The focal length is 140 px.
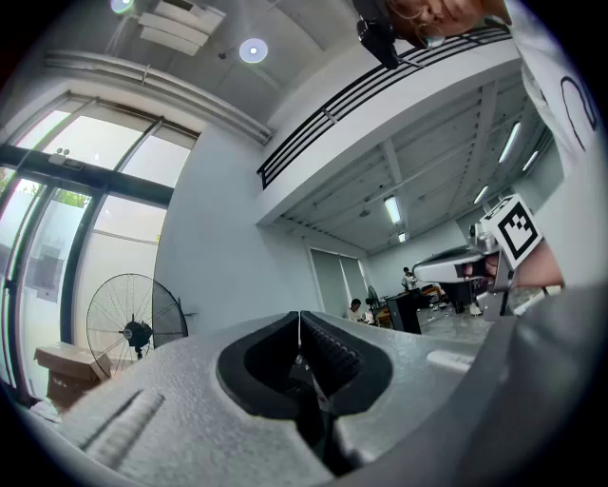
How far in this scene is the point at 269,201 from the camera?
6.585 feet

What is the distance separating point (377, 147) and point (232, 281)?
8.034 ft

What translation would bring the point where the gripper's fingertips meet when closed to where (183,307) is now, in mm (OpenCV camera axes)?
(-1082, 560, 918)

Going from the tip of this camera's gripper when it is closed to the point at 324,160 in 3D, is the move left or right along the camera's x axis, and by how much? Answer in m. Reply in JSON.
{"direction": "right", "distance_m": 0.248}

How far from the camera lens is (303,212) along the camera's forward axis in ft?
8.566

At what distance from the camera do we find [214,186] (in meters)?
1.830

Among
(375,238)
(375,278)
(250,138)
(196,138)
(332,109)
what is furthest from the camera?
(375,278)

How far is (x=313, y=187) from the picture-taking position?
5.609 feet

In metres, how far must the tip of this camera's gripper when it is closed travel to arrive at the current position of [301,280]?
2.356

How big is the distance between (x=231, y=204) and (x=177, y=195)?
0.744 m

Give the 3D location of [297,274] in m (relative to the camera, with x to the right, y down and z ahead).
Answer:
(-0.054, 0.564, 2.371)

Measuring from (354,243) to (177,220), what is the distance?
4.745 meters

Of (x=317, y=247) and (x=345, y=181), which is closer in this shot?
(x=345, y=181)

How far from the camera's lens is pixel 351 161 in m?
1.415

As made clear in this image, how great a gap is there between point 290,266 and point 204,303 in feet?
4.523

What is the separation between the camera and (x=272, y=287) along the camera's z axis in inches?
73.93

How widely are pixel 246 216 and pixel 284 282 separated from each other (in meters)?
1.144

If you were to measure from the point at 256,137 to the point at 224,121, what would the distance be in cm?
85.4

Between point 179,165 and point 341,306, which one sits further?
point 341,306

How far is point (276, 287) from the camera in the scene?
1.940 meters

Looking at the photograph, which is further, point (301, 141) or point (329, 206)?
point (329, 206)

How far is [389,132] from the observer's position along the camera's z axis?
3.679 ft

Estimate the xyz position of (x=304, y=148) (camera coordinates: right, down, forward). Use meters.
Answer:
(0.055, -1.455, 2.035)

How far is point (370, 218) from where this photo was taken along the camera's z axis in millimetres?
3271

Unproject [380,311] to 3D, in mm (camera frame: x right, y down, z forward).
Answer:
(2550, 2269, 3986)

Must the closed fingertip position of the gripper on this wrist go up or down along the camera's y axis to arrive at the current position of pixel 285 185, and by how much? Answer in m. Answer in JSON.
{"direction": "up", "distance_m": 0.778}

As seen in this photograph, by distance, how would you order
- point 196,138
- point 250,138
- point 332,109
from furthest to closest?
point 250,138, point 196,138, point 332,109
